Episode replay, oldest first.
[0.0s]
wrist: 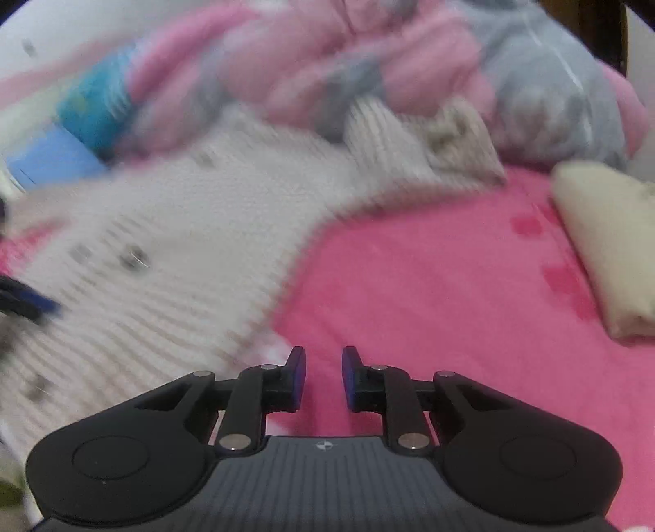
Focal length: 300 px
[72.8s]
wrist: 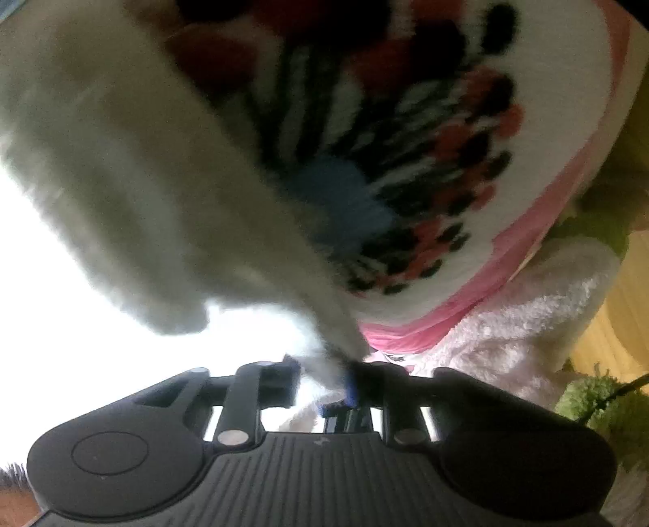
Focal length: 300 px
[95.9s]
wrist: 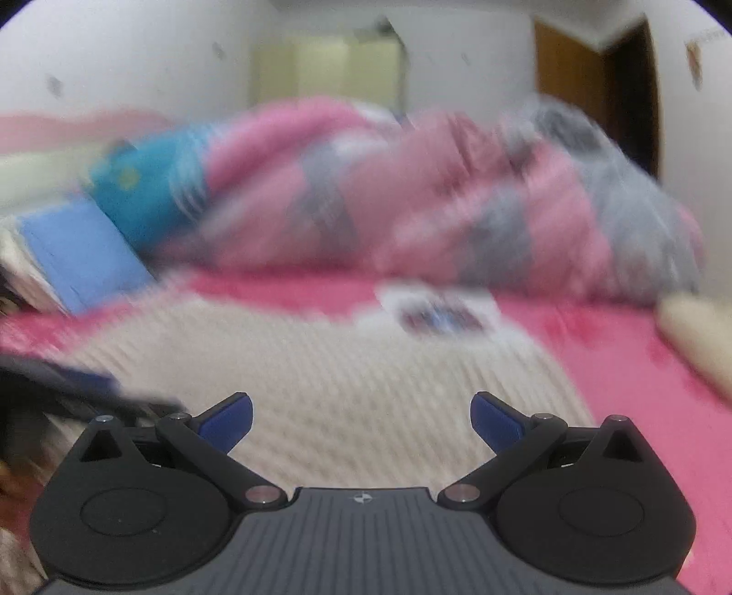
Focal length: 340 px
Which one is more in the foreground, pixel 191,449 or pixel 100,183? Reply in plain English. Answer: It looks like pixel 191,449 is nearer.
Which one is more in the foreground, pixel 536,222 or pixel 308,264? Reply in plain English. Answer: Pixel 536,222 is closer.
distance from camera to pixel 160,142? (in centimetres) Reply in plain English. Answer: Around 63 cm.
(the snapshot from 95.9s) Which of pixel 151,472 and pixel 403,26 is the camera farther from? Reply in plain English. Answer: Farther: pixel 403,26
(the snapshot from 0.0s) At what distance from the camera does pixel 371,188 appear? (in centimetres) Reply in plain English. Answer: Its depth is about 34 cm.
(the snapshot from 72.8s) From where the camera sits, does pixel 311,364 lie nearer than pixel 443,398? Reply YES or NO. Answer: NO.
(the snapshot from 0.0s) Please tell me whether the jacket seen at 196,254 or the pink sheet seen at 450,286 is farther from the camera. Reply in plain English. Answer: The jacket, I'd say.
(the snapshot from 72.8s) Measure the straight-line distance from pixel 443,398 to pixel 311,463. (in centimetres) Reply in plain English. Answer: Just about 4 cm.
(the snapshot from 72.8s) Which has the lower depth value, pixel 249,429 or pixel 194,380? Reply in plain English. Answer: Pixel 249,429 is closer.
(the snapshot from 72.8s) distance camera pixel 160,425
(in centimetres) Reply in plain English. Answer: Pixel 160,425 sits about 6 cm away.
